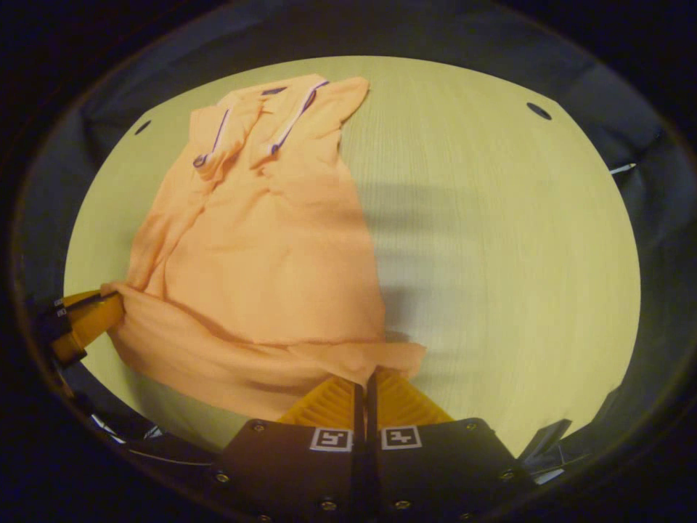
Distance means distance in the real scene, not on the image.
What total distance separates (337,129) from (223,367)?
275mm

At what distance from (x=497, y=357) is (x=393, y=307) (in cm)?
10.2

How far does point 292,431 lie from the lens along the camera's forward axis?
6.5cm

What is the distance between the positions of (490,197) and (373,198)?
0.112 m

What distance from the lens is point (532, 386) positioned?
0.427 feet

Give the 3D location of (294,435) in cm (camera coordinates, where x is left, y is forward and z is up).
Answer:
(2.2, 6.2, -7.3)

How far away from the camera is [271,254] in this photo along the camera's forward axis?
0.569ft

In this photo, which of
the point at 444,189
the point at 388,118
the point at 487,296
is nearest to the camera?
the point at 487,296

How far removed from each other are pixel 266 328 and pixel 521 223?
0.243 meters

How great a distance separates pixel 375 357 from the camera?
0.449 feet

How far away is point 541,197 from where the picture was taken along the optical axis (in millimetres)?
177

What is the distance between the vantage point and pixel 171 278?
0.558ft

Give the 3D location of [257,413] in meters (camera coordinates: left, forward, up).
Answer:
(0.078, 0.142, -0.141)

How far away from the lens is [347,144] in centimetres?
20.8

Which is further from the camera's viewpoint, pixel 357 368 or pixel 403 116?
pixel 403 116

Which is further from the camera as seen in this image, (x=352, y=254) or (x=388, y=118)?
(x=388, y=118)

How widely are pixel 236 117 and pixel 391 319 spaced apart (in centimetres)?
32.9

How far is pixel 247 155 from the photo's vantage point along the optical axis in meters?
0.205

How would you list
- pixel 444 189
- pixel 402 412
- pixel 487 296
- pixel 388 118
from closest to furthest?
pixel 402 412
pixel 487 296
pixel 444 189
pixel 388 118

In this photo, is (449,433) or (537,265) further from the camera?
(537,265)

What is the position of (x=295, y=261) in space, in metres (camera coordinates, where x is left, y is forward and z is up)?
(0.039, 0.171, 0.000)

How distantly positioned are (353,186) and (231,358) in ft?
0.603

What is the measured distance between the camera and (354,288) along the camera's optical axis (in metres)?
0.164
